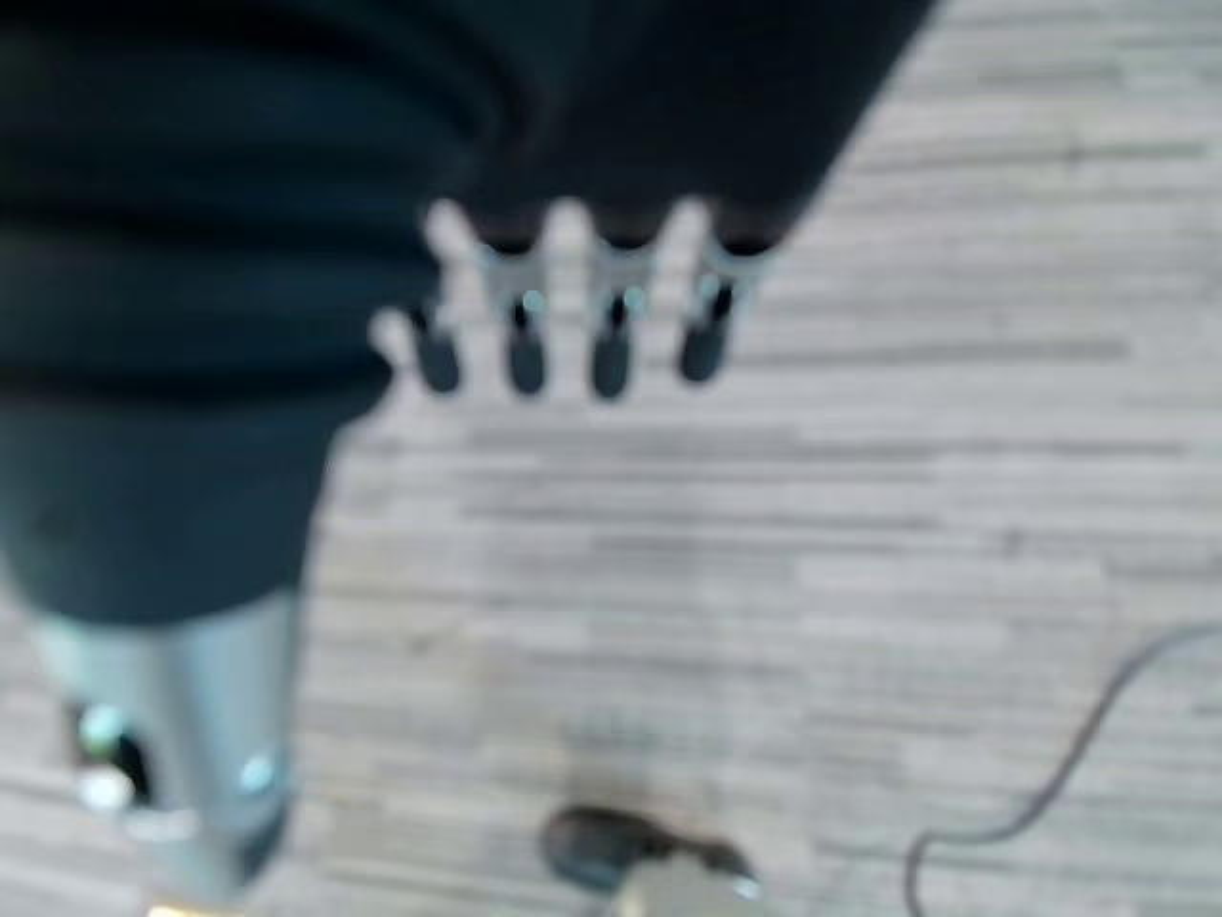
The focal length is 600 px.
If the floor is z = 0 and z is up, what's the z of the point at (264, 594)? around 55 cm
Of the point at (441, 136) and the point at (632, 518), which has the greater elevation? the point at (441, 136)
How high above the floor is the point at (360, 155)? around 58 cm
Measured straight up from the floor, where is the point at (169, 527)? around 56 cm
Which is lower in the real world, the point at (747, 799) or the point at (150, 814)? the point at (747, 799)
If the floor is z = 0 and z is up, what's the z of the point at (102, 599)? around 56 cm
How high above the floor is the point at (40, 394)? around 58 cm
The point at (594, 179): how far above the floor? around 55 cm
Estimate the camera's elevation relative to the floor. around 62 cm
